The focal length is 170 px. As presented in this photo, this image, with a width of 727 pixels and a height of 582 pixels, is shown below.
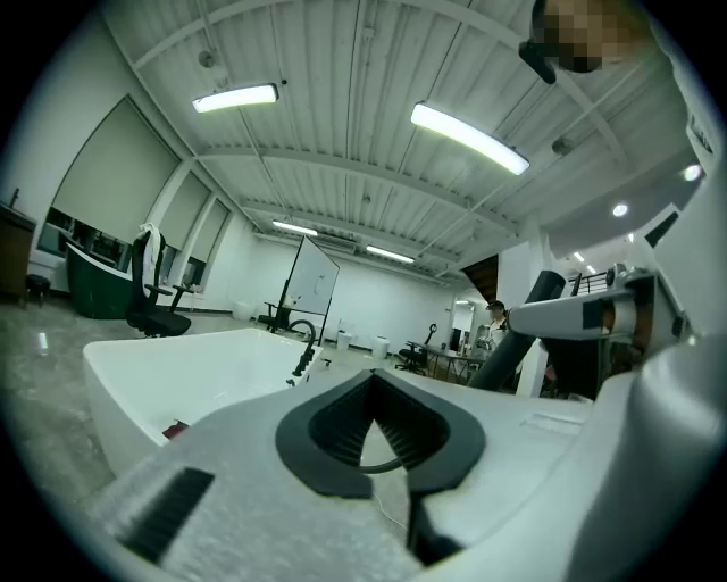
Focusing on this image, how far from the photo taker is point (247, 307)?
4037mm

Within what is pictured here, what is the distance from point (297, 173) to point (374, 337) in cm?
435.5

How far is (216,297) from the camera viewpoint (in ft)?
11.707

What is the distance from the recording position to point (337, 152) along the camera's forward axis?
1.916 metres

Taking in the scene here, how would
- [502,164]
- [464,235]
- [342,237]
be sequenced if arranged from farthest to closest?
[342,237]
[464,235]
[502,164]

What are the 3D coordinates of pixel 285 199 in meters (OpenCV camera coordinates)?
(-1.736, -1.865, 3.190)

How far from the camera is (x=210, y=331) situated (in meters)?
2.401

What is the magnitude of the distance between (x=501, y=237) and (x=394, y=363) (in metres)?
3.541

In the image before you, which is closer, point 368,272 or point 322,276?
point 322,276

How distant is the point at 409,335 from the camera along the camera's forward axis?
5020 mm

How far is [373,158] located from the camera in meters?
1.926

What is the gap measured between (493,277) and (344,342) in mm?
4030

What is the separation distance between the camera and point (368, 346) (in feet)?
15.900

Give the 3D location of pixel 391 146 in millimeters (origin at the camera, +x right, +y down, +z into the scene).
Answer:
(270, -1675, 1684)

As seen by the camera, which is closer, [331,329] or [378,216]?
[378,216]

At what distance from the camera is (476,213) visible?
2113mm

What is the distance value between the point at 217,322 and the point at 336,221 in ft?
11.443
